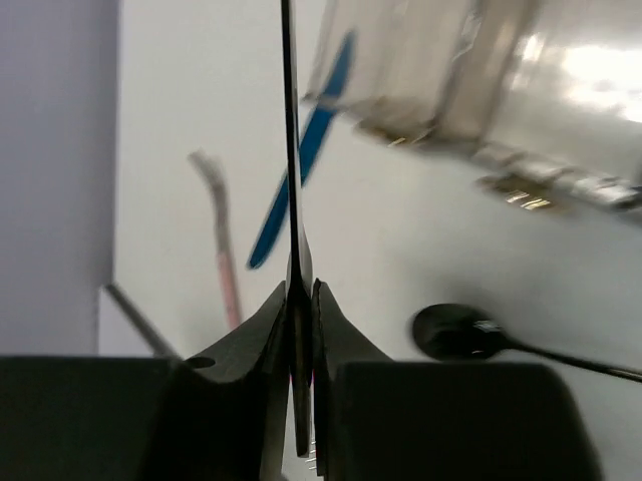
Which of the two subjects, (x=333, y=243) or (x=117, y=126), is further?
(x=117, y=126)

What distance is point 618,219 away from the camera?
185 mm

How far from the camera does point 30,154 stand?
1.677 feet

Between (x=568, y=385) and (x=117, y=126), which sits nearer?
(x=568, y=385)

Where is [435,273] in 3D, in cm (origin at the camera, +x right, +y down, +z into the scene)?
(7.3, 1.7, 25.2)

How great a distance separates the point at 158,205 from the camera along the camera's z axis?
0.482 m

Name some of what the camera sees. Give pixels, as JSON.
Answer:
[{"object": "slim black utensil", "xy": [291, 150]}]

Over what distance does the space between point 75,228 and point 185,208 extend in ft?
0.881

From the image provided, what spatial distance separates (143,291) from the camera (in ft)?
1.809

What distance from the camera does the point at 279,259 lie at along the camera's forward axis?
0.350m

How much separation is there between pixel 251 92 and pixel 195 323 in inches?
10.85

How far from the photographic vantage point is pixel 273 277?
359mm

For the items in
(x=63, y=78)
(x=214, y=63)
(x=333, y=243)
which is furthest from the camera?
(x=63, y=78)

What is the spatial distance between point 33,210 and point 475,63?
590 mm

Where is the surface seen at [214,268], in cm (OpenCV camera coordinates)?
(-11.5, 2.3, 42.1)

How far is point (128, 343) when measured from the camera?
2.014 ft

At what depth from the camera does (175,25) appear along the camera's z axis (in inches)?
15.75

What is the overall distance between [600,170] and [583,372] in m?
0.104
